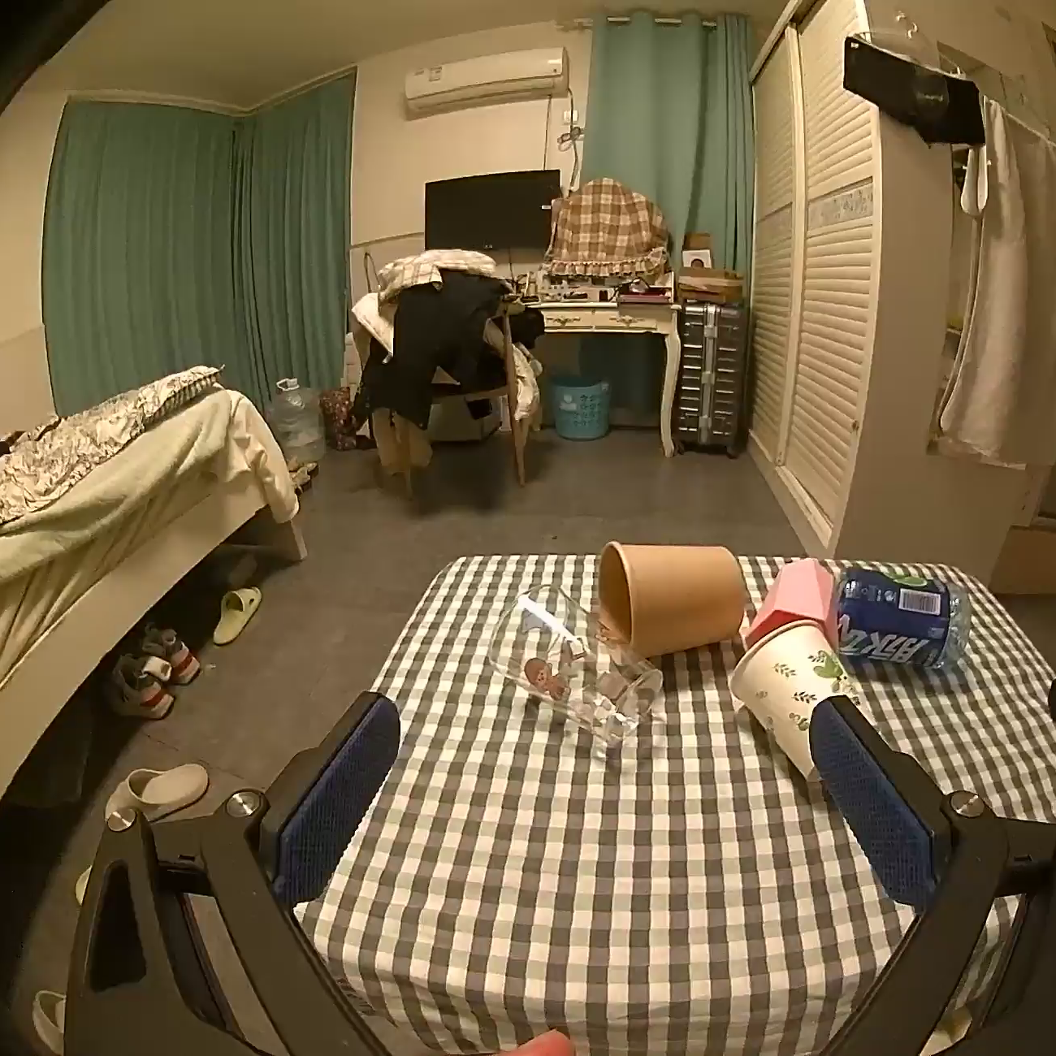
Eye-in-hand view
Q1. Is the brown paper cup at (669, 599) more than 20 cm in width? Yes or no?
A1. No.

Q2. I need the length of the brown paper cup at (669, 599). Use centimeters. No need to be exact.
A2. 11

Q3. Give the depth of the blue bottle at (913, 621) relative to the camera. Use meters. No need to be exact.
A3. 0.31

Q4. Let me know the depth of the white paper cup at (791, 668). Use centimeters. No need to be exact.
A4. 27

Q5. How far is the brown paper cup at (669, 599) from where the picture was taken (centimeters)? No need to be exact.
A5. 32

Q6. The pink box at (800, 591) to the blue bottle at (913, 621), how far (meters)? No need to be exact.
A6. 0.09

